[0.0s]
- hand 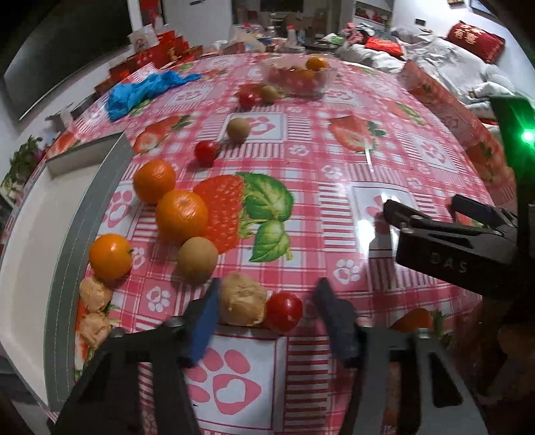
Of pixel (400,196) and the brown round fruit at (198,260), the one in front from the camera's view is the brown round fruit at (198,260).
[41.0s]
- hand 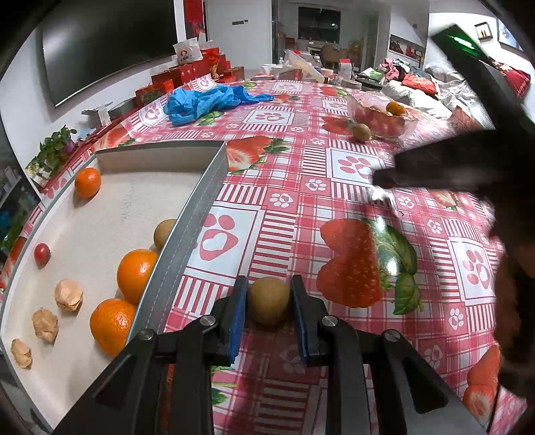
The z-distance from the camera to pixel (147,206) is 170 millimeters.
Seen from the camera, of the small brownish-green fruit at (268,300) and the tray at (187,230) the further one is the tray.
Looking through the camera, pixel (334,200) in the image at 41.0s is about 177 millimeters away.
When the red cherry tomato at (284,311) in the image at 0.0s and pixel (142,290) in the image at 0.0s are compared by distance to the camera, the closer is the red cherry tomato at (284,311) in the image at 0.0s.
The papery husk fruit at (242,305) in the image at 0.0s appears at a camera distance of 101 millimeters.
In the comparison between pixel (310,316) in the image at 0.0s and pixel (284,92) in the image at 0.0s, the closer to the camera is pixel (310,316) in the image at 0.0s.
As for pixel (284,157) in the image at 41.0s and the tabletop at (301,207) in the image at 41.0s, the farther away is pixel (284,157) in the image at 41.0s.
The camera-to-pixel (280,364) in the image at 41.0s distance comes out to 97 millimeters.
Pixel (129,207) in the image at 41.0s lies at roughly 170 millimeters from the camera.
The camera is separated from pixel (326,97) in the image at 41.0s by 405 millimeters.
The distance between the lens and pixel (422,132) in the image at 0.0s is 235 millimeters.
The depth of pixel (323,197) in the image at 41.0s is 179 millimeters.
